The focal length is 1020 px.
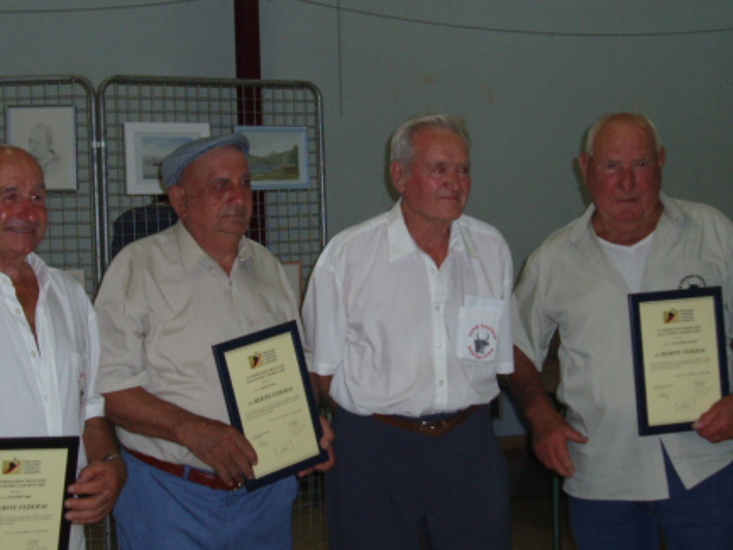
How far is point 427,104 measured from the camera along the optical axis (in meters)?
6.90

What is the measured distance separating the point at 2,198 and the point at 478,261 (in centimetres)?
117

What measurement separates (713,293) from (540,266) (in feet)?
1.45

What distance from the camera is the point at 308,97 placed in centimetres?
658

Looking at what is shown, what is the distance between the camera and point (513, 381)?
2.86 meters

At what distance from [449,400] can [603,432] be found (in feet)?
1.49

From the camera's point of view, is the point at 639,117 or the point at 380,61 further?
the point at 380,61

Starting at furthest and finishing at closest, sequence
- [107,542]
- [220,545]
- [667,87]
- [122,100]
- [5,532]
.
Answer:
[667,87] → [122,100] → [107,542] → [220,545] → [5,532]

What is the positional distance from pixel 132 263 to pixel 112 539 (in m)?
2.11

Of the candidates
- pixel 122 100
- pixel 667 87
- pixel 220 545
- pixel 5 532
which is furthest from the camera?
pixel 667 87

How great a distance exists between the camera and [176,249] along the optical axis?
2.47m

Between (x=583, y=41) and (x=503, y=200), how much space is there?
124 cm

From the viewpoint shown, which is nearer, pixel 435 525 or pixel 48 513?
pixel 48 513

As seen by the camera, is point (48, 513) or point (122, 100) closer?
point (48, 513)

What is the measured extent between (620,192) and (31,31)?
4548 millimetres

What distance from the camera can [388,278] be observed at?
2557 mm

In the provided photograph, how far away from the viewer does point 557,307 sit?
8.99ft

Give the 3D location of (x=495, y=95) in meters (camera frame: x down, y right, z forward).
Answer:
(-1.21, 0.86, 7.03)

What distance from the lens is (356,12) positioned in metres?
6.72

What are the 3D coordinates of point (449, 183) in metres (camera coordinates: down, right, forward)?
(-0.22, 0.20, 2.52)

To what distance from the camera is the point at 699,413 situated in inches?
102

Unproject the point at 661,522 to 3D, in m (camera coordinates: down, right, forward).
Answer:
(0.64, 0.76, 2.68)

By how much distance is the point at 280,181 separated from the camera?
4.36 meters
